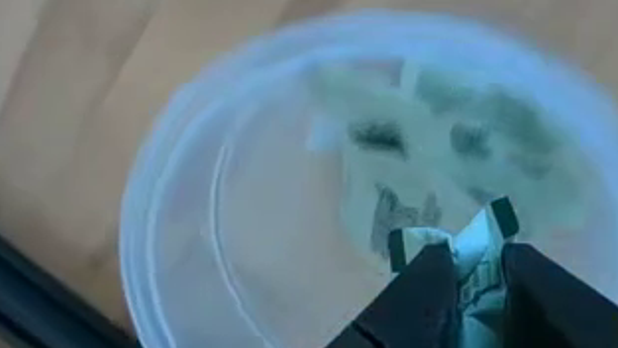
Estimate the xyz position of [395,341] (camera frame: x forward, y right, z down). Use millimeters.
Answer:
(70, 10, 18)

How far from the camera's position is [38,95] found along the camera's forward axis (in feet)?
0.756

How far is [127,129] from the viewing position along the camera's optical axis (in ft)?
0.735

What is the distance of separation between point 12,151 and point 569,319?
0.218m

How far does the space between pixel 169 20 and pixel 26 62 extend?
0.056 meters

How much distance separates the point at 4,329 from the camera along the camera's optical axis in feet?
0.828

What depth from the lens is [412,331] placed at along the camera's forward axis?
0.072m

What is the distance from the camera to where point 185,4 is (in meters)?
0.201

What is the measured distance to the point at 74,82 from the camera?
0.224m

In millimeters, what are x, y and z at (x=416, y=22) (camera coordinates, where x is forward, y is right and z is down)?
(180, 31, -43)

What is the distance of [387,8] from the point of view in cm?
18.1

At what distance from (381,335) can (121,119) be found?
6.72 inches

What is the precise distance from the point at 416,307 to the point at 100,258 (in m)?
0.192

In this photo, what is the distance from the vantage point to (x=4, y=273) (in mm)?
251
